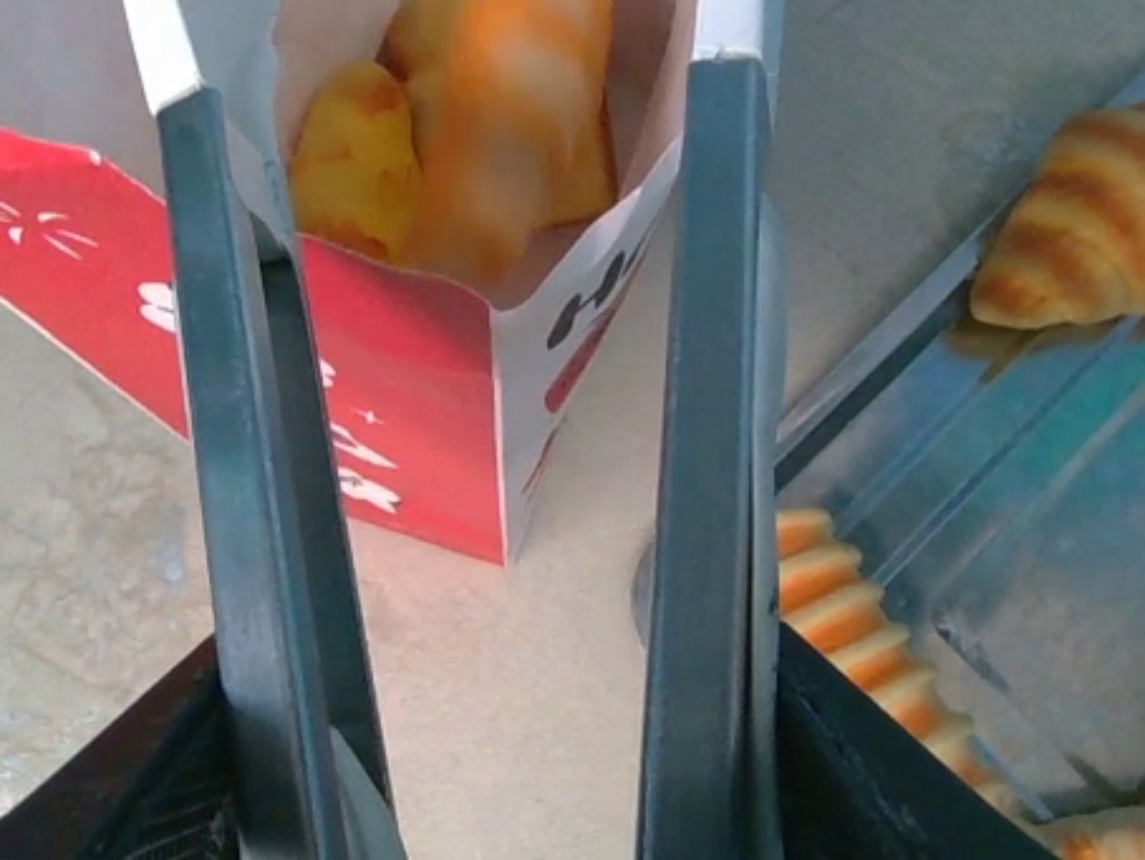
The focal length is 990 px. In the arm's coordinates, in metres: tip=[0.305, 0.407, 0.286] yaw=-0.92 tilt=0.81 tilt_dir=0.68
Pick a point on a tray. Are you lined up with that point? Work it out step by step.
Tray: at (1065, 498)
Going straight down, the gripper lands at: (524, 673)
Offset right in the image ≈ 0.202 m
Offset up in the image ≈ 0.061 m
Image right, in the arm's axes = (cos(yaw), sin(yaw)) = (cos(-0.92), sin(-0.92)) = (0.606, -0.796)
Image up, in the arm's axes = (-sin(yaw), cos(yaw)) = (0.796, 0.606)
Move = offset right × image right + offset up × image up = 0.202 × (0.606, -0.796) + 0.061 × (0.796, 0.606) = (0.171, -0.124) m
New position = tip + move = (0.305, 0.407) + (0.171, -0.124) = (0.476, 0.283) m
Distance to move = √(0.171² + (-0.124)²) = 0.211 m
Lined up (within 0.02 m)? 0.211 ≥ 0.02, so no
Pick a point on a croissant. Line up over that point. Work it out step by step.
Croissant: at (1136, 213)
Going straight down, the gripper lands at: (524, 673)
Offset right in the image ≈ 0.218 m
Offset up in the image ≈ 0.152 m
Image right, in the arm's axes = (cos(yaw), sin(yaw)) = (cos(-0.92), sin(-0.92)) = (0.606, -0.796)
Image up, in the arm's axes = (-sin(yaw), cos(yaw)) = (0.796, 0.606)
Move = offset right × image right + offset up × image up = 0.218 × (0.606, -0.796) + 0.152 × (0.796, 0.606) = (0.253, -0.081) m
New position = tip + move = (0.305, 0.407) + (0.253, -0.081) = (0.558, 0.326) m
Distance to move = √(0.253² + (-0.081)²) = 0.266 m
Lined up already (within 0.02 m)? 0.266 ≥ 0.02, so no
